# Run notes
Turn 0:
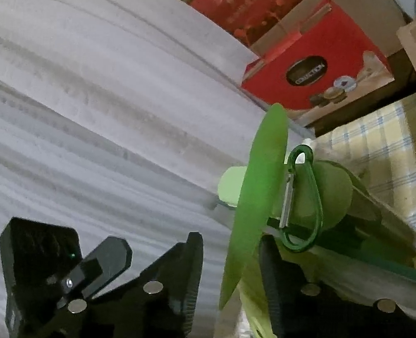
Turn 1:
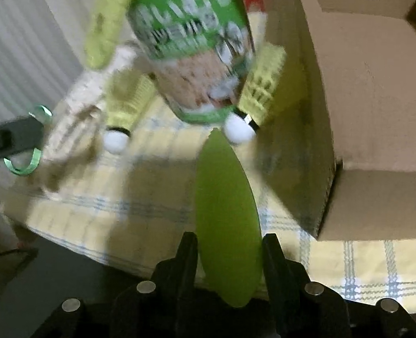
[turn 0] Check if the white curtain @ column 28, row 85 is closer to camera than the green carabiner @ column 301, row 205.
No.
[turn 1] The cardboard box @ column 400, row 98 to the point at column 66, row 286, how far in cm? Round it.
The vector from the cardboard box @ column 400, row 98 to the point at column 66, row 286 has a length of 36 cm.
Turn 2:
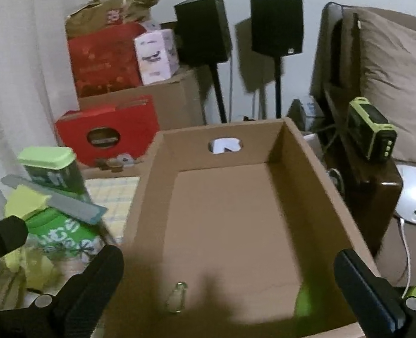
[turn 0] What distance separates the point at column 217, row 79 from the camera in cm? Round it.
In camera coordinates, the point at column 217, row 79 has a depth of 56 cm.
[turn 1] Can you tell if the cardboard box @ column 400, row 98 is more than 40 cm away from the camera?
No.
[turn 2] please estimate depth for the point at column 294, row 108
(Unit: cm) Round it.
The point at column 294, row 108 lies at roughly 109 cm from the camera.
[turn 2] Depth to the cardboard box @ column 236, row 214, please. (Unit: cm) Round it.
The depth of the cardboard box @ column 236, row 214 is 38 cm.
